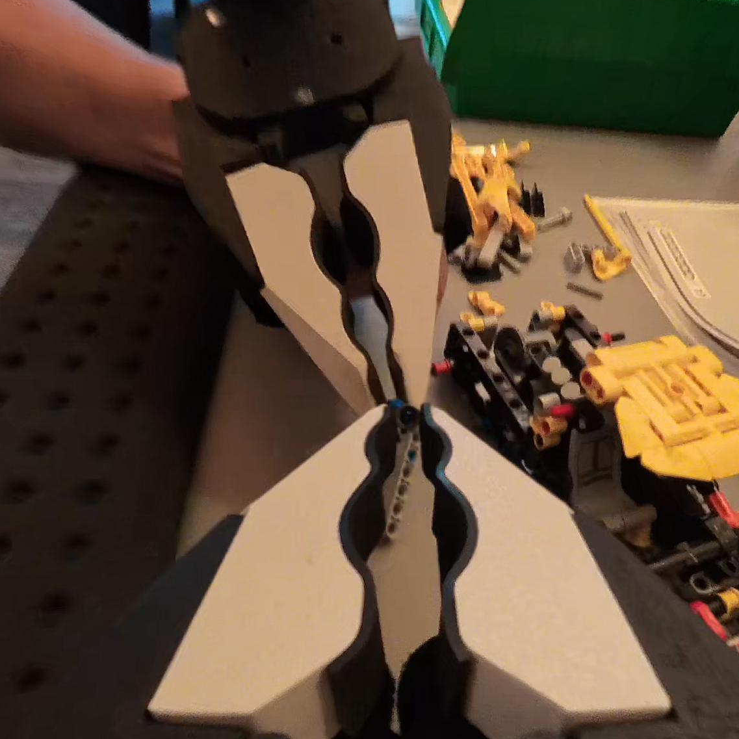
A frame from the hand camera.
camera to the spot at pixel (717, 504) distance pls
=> 182 millimeters
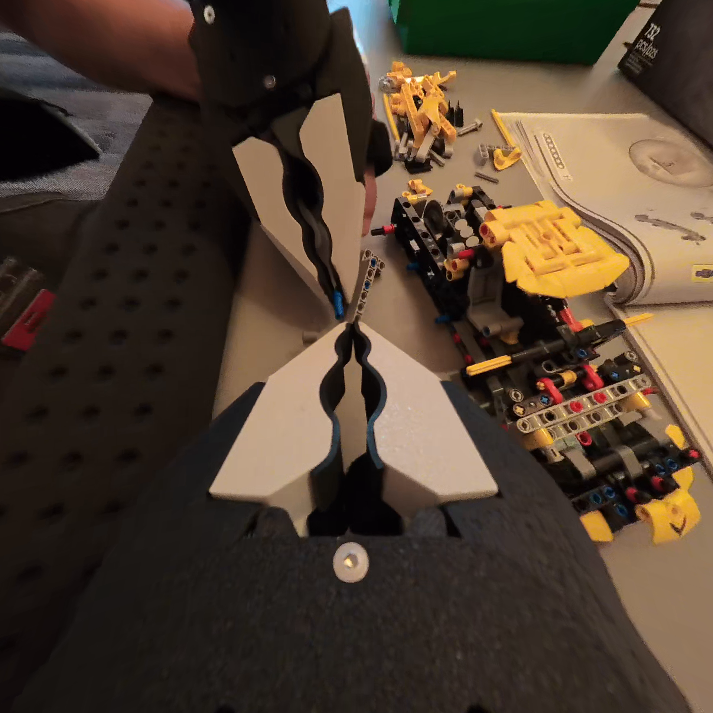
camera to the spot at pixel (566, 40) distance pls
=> 378 millimeters
